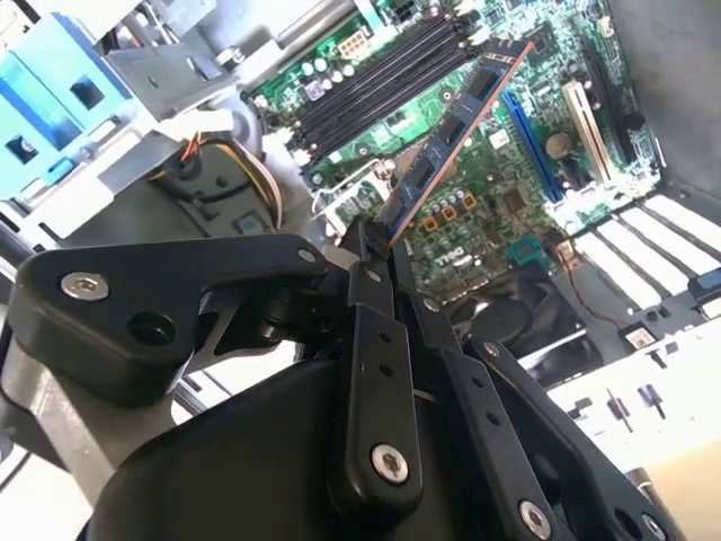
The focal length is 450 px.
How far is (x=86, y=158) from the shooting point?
0.208 metres

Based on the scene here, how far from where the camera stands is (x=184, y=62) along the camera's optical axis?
0.856ft

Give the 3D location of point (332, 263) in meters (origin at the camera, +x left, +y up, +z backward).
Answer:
(0.007, 0.002, -0.126)

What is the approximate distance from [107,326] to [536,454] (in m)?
0.086

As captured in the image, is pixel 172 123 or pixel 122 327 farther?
pixel 172 123

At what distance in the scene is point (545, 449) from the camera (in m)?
0.093

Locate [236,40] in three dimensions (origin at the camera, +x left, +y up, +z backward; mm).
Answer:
(91, 169, -326)

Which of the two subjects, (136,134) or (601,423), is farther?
(601,423)

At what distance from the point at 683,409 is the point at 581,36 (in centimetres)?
44.8

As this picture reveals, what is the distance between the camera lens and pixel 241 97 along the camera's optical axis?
329 millimetres

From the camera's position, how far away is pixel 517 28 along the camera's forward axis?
30.9cm

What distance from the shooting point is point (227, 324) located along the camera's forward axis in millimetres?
97

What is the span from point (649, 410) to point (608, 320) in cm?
31.2

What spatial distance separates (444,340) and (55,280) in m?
0.082

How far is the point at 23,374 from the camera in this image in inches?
2.68

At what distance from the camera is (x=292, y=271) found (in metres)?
0.101

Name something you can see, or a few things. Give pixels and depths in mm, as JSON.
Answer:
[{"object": "ram", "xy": [452, 130], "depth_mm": 148}]

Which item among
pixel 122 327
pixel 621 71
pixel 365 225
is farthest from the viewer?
pixel 621 71
